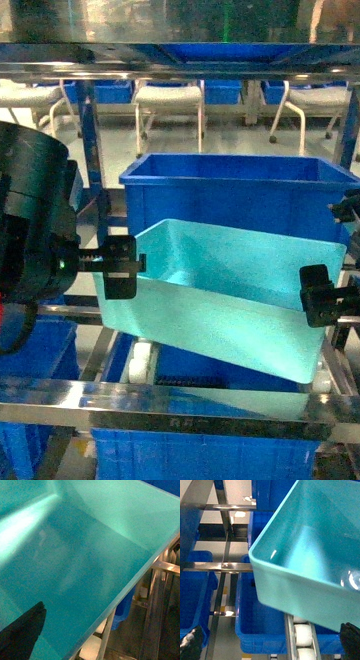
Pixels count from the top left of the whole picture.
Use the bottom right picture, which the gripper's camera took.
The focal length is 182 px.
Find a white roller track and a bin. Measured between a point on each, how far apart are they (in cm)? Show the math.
White roller track: pixel (302, 640), depth ~ 24.6 cm
Bin: pixel (325, 568), depth ~ 35.2 cm
Offset in the image plane ~ 13.1 cm
Depth offset = 35.2 - 24.6 = 10.6 cm
Total distance = sqrt(offset in the image plane**2 + depth offset**2) = sqrt(13.1**2 + 10.6**2) = 16.9 cm
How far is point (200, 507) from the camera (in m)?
0.48
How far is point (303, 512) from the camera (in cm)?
37.8
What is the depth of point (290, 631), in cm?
25.9
